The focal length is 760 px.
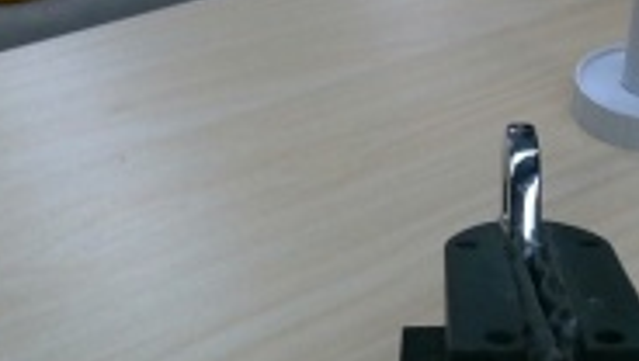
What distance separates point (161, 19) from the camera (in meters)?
0.418

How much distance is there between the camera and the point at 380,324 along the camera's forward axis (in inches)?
9.07

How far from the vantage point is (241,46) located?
383 millimetres

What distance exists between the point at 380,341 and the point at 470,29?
0.202 m

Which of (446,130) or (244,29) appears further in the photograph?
(244,29)

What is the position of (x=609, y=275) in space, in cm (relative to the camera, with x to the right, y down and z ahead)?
(3.6, 1.2, 8.8)

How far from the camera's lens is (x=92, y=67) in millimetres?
384

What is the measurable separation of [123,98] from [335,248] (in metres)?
0.144

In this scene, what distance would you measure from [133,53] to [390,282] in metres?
0.205

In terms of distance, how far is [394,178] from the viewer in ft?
0.940

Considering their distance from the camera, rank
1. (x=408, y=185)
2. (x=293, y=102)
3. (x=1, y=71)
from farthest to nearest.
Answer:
(x=1, y=71) → (x=293, y=102) → (x=408, y=185)

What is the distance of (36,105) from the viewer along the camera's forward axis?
1.181 feet

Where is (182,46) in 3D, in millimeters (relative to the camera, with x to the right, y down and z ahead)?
(-64, -64, 389)

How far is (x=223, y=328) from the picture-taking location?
0.239 meters

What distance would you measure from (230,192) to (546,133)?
12.6 cm

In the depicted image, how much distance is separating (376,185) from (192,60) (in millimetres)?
136

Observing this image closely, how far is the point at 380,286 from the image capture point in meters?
0.243

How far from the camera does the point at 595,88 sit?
29.2 centimetres

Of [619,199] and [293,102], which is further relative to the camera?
[293,102]

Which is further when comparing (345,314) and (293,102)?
(293,102)

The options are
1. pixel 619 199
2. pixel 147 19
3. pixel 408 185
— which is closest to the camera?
pixel 619 199

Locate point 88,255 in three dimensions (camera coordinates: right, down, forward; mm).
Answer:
(-77, 26, 275)

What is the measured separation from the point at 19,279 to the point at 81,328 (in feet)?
0.119
